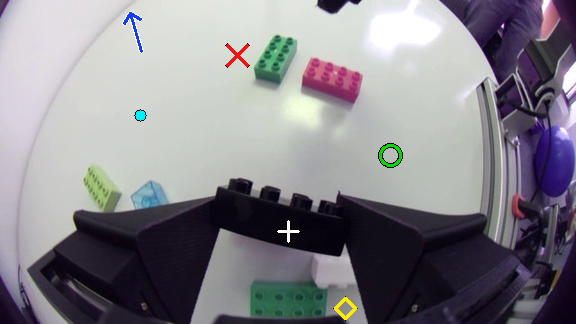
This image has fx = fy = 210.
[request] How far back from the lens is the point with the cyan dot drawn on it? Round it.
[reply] 22 centimetres.
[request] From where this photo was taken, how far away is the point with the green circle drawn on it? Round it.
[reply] 19 centimetres.
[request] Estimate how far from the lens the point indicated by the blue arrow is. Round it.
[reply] 34 centimetres.
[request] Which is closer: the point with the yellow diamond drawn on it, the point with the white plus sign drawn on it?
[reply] The point with the white plus sign drawn on it.
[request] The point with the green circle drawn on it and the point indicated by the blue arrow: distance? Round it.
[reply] 64 centimetres.
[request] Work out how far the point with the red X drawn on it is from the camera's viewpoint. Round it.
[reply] 25 centimetres.
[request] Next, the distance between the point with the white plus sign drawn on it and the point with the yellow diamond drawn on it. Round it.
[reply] 13 centimetres.
